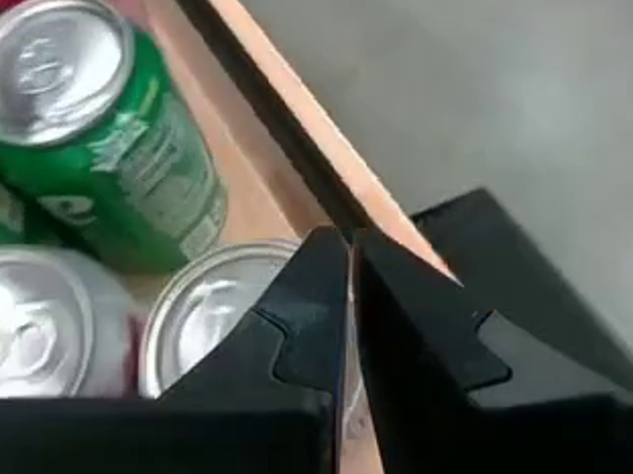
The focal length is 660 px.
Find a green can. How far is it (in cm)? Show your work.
Position in the image: (72, 100)
Edges: (10, 183), (177, 93)
Apparent span = sqrt((177 - 10)^2 + (183 - 93)^2) = 190 px
Actual span ≈ 5.9 cm
Depth = focal length * actual span / apparent span = 660 * 5.9 / 190 = 20.5 cm
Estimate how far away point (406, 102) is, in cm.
148.2
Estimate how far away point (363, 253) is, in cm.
9.4
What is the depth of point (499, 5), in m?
1.581
